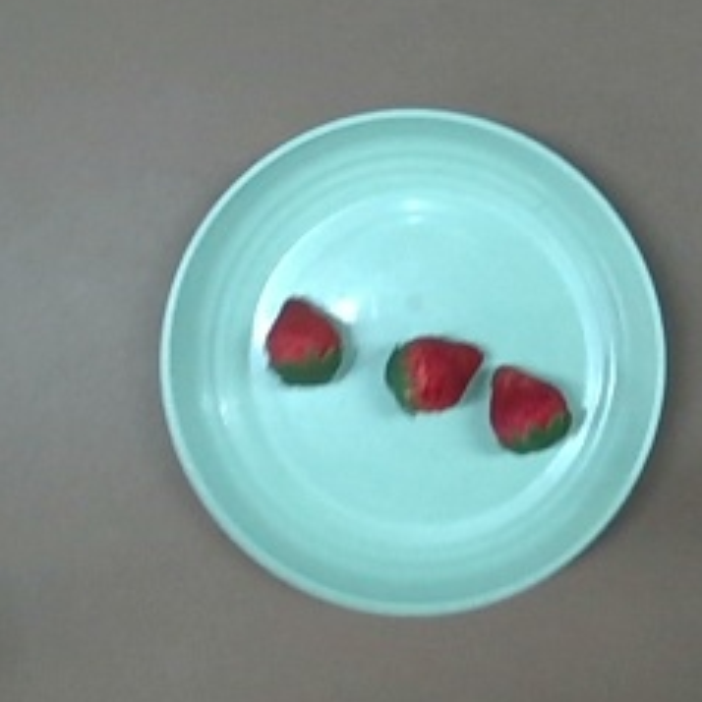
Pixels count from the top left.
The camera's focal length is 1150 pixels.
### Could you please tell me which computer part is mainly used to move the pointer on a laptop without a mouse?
The touchpad.

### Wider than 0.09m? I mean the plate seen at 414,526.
Yes

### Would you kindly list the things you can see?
Three strawberries and a plate.

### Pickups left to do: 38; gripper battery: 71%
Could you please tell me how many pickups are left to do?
There are 38 pickups left to do.

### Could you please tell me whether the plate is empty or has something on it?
The plate has something on it.

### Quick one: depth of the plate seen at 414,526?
Approximately 0.475m

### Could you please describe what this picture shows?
Three red strawberries with green tops sit on a light turquoise plate on a plain greyish-brown surface.

